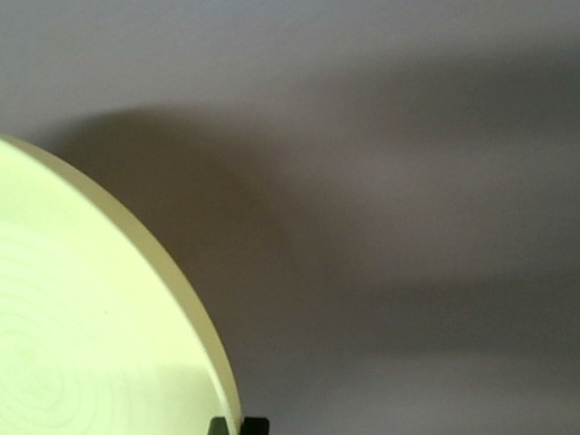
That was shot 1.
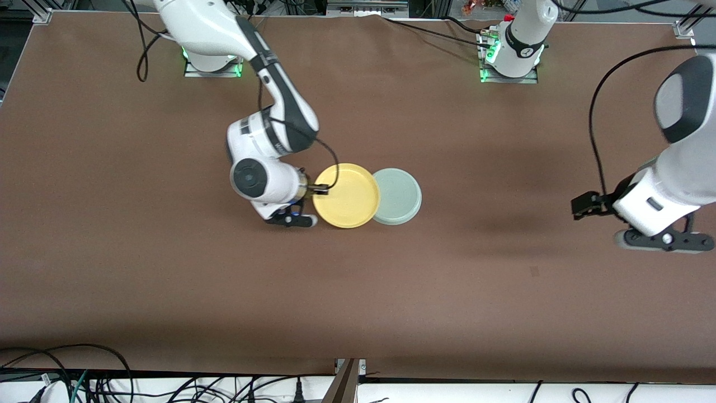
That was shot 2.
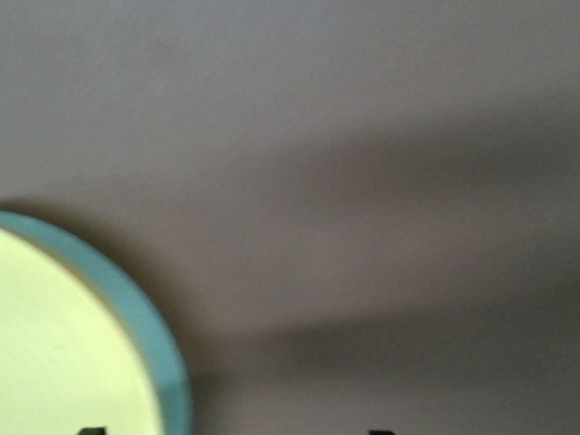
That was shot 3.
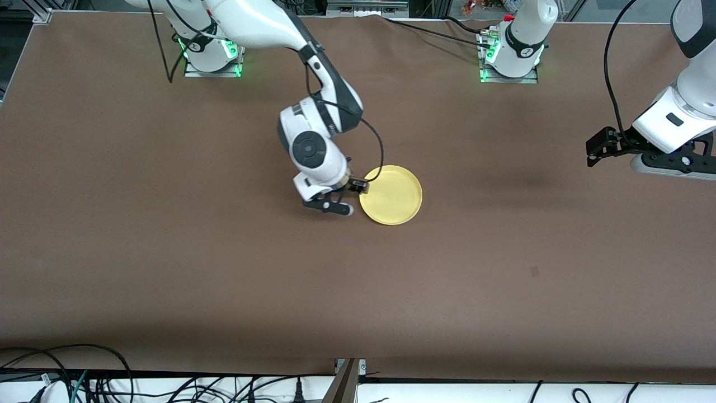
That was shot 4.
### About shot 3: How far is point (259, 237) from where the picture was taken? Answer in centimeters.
The range from the camera to point (259, 237) is 23.1 centimeters.

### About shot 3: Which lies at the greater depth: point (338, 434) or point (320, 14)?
Between point (338, 434) and point (320, 14), the object deeper in the scene is point (338, 434).

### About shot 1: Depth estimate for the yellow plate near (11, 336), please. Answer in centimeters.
From the lens, the yellow plate near (11, 336) is about 17.6 centimeters away.

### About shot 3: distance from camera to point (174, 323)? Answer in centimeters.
The distance between the lens and point (174, 323) is 24.5 centimeters.

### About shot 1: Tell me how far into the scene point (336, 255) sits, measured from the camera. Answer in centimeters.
Point (336, 255) appears at a camera distance of 23.5 centimeters.

